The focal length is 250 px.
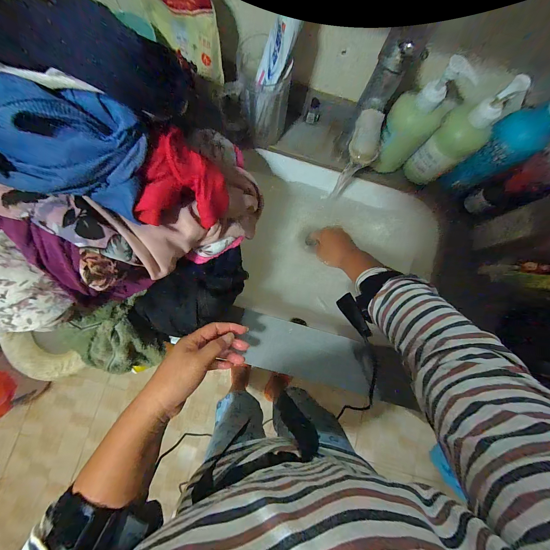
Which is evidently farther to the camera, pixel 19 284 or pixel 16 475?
pixel 16 475

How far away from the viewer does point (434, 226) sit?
0.473 meters

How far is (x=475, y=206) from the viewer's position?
42.5 centimetres

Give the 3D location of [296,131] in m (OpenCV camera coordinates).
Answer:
(0.040, -0.268, 0.468)

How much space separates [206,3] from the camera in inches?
12.22

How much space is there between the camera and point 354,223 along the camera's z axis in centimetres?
56.4

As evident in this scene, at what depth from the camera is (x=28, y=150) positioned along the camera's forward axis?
197mm

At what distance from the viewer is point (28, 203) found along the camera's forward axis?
0.738 feet

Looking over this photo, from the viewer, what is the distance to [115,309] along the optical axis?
35.0 cm

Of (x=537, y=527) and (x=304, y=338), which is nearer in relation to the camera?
(x=537, y=527)

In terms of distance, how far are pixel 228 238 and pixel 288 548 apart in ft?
0.973

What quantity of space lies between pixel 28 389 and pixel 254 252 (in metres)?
1.284

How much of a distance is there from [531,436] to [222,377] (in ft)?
3.986

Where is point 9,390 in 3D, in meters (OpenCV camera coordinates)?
(-0.991, 0.431, 0.934)

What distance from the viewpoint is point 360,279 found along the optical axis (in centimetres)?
39.8

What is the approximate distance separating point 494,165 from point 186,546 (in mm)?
576

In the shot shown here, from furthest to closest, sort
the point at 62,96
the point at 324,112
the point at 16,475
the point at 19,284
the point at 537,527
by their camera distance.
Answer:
the point at 16,475 → the point at 324,112 → the point at 19,284 → the point at 62,96 → the point at 537,527

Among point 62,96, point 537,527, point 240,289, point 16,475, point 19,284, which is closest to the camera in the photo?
point 537,527

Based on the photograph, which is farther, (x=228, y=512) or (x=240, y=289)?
(x=240, y=289)

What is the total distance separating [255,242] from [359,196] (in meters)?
0.245

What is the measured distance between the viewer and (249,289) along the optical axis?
51.5 cm

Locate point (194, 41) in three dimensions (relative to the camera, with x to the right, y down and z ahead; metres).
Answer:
(-0.116, -0.338, 0.362)

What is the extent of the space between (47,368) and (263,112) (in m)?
0.973
